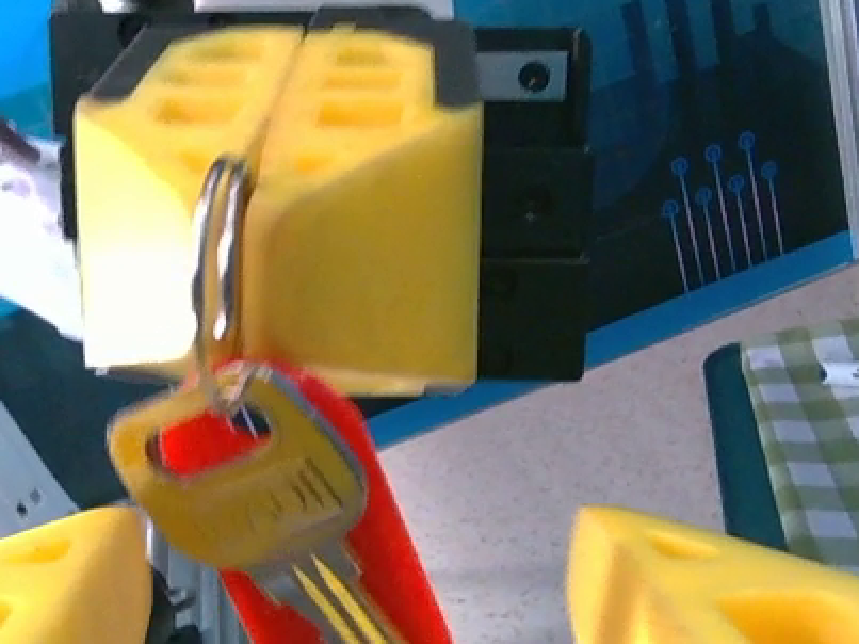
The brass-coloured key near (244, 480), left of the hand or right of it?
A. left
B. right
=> A
